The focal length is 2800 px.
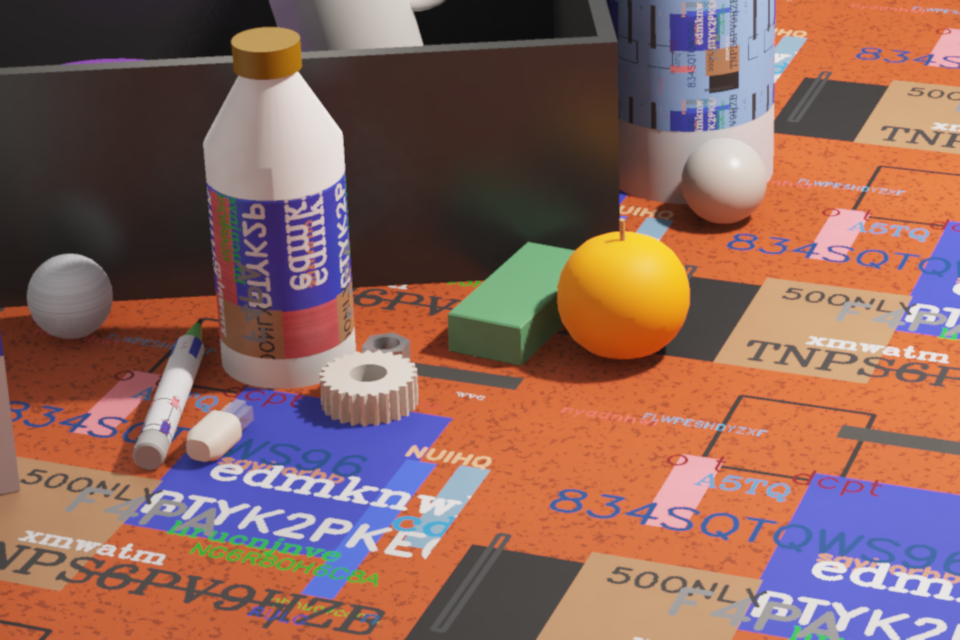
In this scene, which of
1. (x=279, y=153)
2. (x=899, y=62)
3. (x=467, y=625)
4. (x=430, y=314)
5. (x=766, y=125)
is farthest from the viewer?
(x=899, y=62)

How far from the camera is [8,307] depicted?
1.351m

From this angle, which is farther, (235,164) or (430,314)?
(430,314)

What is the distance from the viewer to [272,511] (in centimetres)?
117.0

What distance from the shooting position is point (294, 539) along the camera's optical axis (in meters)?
1.149

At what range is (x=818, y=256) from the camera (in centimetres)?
137.1

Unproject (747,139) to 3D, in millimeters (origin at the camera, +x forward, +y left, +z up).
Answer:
(1426, -136, 92)

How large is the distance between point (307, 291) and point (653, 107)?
251 millimetres

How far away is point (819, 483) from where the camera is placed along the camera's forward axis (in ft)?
3.854

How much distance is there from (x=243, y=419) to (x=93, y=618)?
0.499ft

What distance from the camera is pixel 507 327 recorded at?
4.173 ft

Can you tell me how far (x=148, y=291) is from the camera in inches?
53.22

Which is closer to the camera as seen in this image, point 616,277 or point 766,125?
point 616,277

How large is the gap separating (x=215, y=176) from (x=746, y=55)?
31.1 centimetres

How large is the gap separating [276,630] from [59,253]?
319 mm

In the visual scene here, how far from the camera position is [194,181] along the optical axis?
4.355 feet

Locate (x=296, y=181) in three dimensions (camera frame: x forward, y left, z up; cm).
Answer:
(122.3, 8.0, 6.1)
